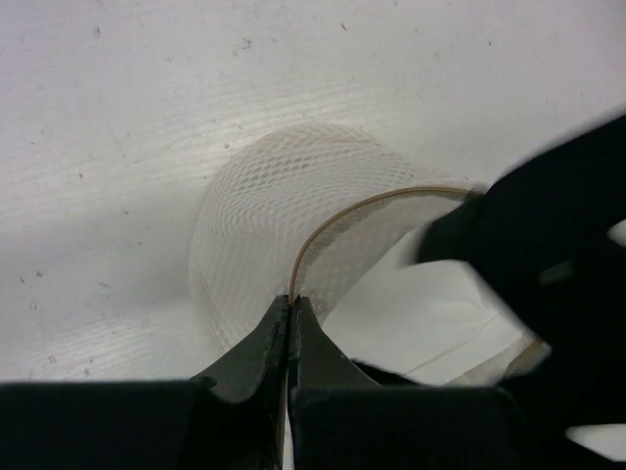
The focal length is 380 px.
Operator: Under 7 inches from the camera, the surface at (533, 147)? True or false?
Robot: False
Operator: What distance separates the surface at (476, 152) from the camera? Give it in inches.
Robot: 10.5 inches
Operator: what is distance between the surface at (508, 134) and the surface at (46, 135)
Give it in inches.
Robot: 11.2 inches
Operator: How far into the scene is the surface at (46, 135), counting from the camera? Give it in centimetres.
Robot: 18.6 centimetres
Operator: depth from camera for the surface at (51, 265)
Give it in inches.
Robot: 7.6 inches
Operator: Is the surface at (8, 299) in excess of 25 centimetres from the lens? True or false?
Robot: False
